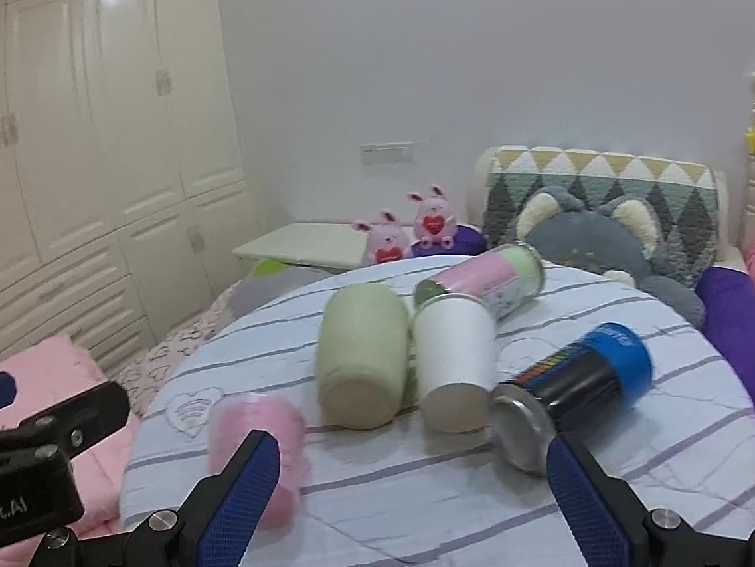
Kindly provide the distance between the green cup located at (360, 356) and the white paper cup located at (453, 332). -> 6.8 centimeters
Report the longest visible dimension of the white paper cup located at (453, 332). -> 10.6 centimeters
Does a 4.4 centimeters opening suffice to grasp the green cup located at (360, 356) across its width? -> no
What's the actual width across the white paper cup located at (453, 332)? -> 5.6 centimeters
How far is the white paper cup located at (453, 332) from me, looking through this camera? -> 29.6 centimeters
